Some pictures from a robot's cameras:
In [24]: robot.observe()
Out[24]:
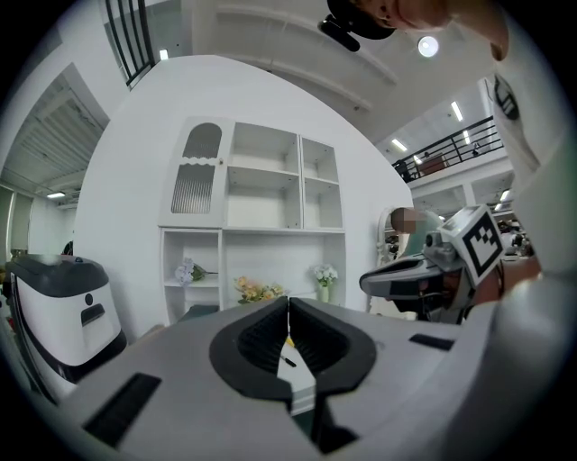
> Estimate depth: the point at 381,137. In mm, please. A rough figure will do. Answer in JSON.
{"value_mm": 3992}
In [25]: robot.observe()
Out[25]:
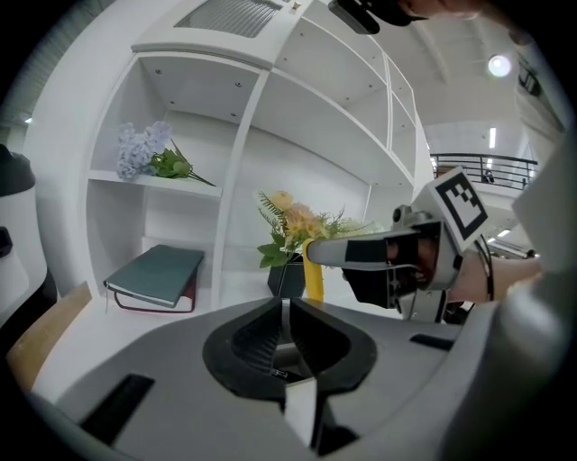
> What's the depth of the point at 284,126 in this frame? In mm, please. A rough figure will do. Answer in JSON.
{"value_mm": 362}
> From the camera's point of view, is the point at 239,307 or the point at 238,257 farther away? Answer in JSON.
{"value": "point at 238,257"}
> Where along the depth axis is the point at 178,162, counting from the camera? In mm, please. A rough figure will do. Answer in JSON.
{"value_mm": 182}
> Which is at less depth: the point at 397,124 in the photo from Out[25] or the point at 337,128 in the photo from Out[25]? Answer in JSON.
{"value": "point at 337,128 in the photo from Out[25]"}
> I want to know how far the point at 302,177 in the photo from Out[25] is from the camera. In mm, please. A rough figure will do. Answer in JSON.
{"value_mm": 512}
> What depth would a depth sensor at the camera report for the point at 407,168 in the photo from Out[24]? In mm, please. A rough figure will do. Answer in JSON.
{"value_mm": 3453}
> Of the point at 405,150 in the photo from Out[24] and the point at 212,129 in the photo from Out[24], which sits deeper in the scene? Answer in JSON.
{"value": "point at 405,150 in the photo from Out[24]"}
